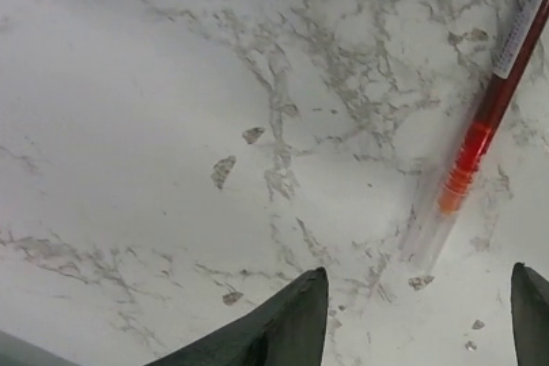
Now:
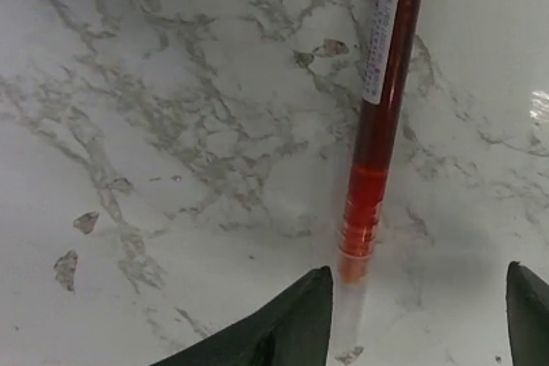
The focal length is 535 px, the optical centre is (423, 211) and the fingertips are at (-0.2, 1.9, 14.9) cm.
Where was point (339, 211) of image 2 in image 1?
[451, 156]
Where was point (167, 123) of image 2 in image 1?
[341, 68]
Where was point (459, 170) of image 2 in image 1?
[544, 142]
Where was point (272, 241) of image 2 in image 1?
[390, 174]
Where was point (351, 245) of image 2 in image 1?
[455, 183]
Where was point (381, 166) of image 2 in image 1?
[493, 126]
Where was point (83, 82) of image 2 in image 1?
[291, 27]
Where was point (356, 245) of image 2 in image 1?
[459, 184]
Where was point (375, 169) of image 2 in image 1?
[489, 127]
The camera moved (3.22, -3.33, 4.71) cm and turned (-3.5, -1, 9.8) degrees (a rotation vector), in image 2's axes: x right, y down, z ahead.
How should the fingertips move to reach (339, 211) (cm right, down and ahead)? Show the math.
Same point in image 1: (451, 156)
Lens distortion: small
With the camera's turn undone = (451, 156) rotated by (3.5, 1, -9.8) degrees = (448, 118)
Parallax in x = 448 - 339 = 109 px
Pixels from centre = 448 - 423 = 25 px
Depth = (focal length * move right - pixels from centre * move ahead) / parallax = (535 * 3.22 - 25 * 4.71) / 109 = (1722.7 - 117.75) / 109 = 1604.95 / 109 = 14.7 cm
Right of the camera = (x - centre x) * depth / focal length = (339 - 423) * 14.7 / 535 = -2.3 cm
Down from the camera = (y - centre y) * depth / focal length = (211 - 211) * 14.7 / 535 = 0.0 cm
From the fingertips = (right, down, depth) - fingertips = (-2.3, 0.0, 14.7) - (-0.2, 1.9, 14.9) = (-2.1, -1.9, -0.2) cm
Would the fingertips close on that exact spot? maybe
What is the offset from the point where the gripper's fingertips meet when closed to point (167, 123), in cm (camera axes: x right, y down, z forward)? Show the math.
Same point in image 1: (341, 68)
Lens distortion: small
With the camera's turn undone = (341, 68) rotated by (3.5, 1, -9.8) degrees = (323, 49)
Parallax in x = 323 - 167 = 156 px
Pixels from centre = 323 - 423 = -100 px
Depth = (focal length * move right - pixels from centre * move ahead) / parallax = (535 * 3.22 - (-100) * 4.71) / 156 = (1722.7 - (-471)) / 156 = 2193.7 / 156 = 14.1 cm
Right of the camera = (x - centre x) * depth / focal length = (167 - 423) * 14.1 / 535 = -6.7 cm
Down from the camera = (y - centre y) * depth / focal length = (123 - 211) * 14.1 / 535 = -2.3 cm
From the fingertips = (right, down, depth) - fingertips = (-6.7, -2.3, 14.1) - (-0.2, 1.9, 14.9) = (-6.5, -4.2, -0.8) cm
Would the fingertips close on that exact spot? no
